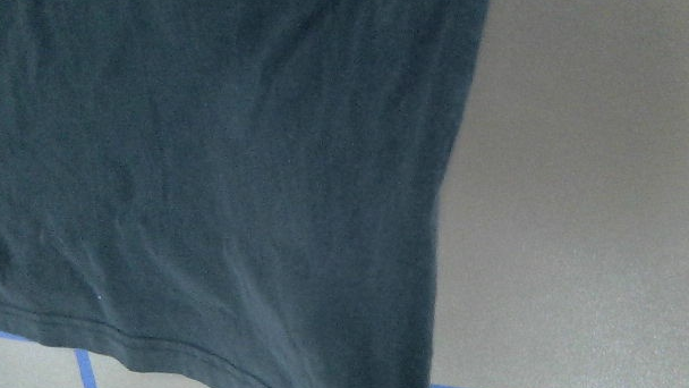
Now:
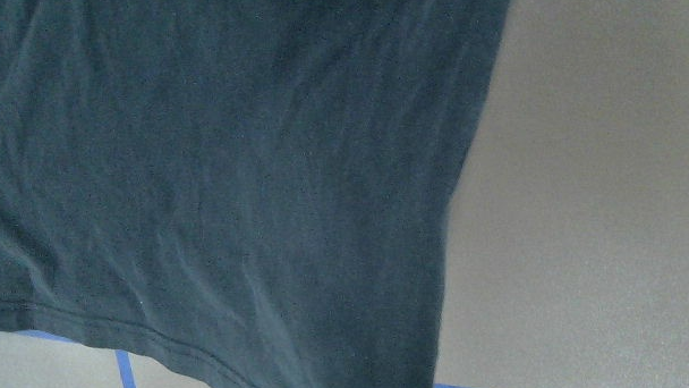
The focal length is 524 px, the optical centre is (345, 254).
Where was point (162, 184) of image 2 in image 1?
[120, 169]
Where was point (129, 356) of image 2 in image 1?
[89, 356]
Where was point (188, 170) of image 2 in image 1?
[148, 154]
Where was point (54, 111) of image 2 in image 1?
[2, 90]
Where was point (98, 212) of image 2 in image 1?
[51, 200]
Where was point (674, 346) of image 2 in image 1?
[667, 340]
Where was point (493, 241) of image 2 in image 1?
[476, 229]
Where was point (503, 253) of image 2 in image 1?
[487, 242]
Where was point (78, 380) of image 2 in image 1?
[36, 382]
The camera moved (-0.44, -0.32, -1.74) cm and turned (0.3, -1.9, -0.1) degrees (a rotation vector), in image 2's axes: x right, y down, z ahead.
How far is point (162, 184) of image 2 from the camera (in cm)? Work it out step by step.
In image 1: (120, 169)
Lens distortion: small
Without the rotation = (120, 169) rotated by (-0.3, 1.9, 0.1) degrees = (141, 173)
Parallax in x = 141 − 162 = -21 px
Pixels from centre = 141 − 345 = -204 px
Depth = (focal length × move right − pixels from centre × move ahead) ÷ parallax = (524 × (-0.44) − (-204) × (-1.74)) ÷ (-21) = (-230.56 − 354.96) ÷ (-21) = -585.52 ÷ (-21) = 27.9 cm
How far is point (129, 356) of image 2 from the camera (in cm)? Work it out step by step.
In image 1: (89, 356)
Lens distortion: small
Without the rotation = (89, 356) rotated by (-0.3, 1.9, 0.1) degrees = (110, 357)
Parallax in x = 110 − 129 = -19 px
Pixels from centre = 110 − 345 = -235 px
Depth = (focal length × move right − pixels from centre × move ahead) ÷ parallax = (524 × (-0.44) − (-235) × (-1.74)) ÷ (-19) = (-230.56 − 408.9) ÷ (-19) = -639.46 ÷ (-19) = 33.7 cm
